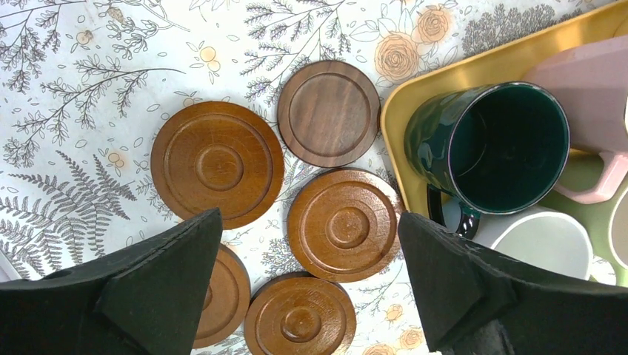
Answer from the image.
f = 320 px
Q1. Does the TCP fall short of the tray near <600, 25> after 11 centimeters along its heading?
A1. yes

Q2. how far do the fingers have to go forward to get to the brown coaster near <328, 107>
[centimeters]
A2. Estimated 14.1 centimeters.

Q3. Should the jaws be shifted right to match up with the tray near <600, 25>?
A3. yes

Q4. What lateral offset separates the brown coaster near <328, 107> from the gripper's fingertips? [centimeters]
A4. 1.3 centimeters to the right, approximately.

